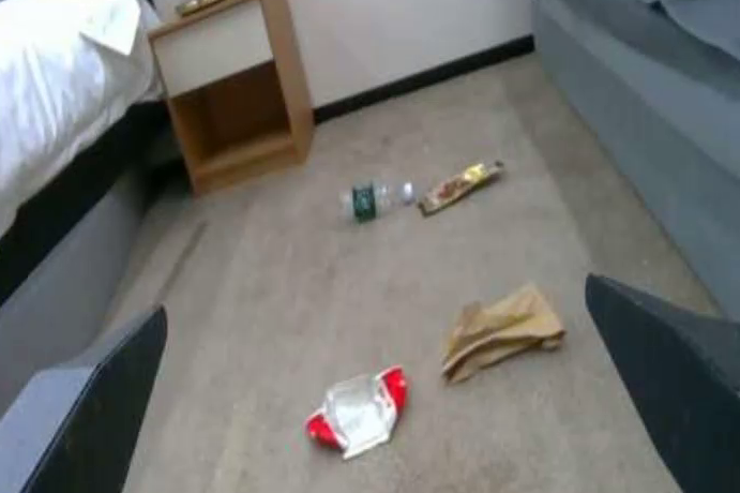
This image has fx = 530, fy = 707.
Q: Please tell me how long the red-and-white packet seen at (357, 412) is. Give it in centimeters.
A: close to 15.5 cm
